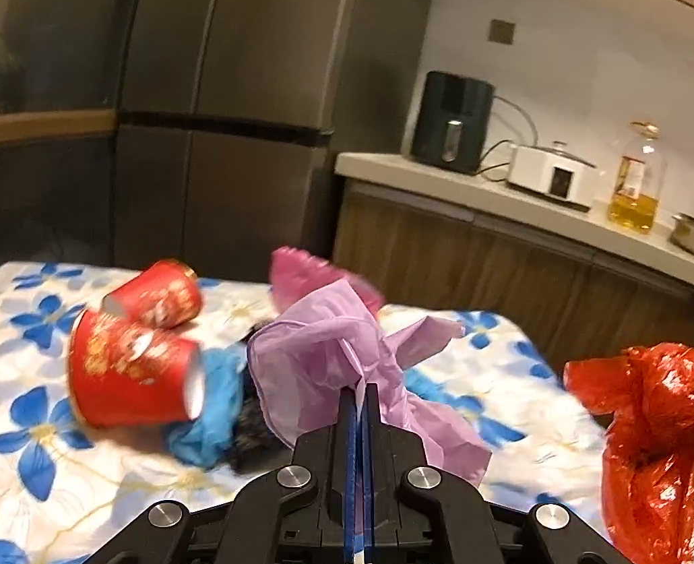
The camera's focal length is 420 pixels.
I need to know which of the spot at (554, 21) and the blue bag at (213, 407) is farther from the camera.
the spot at (554, 21)
I want to know how far the lilac bag at (328, 370) is from the spot at (554, 21). I need it in inches.
61.2 inches
Distance of the spot at (336, 29) from the lens (inches)?
29.5 inches
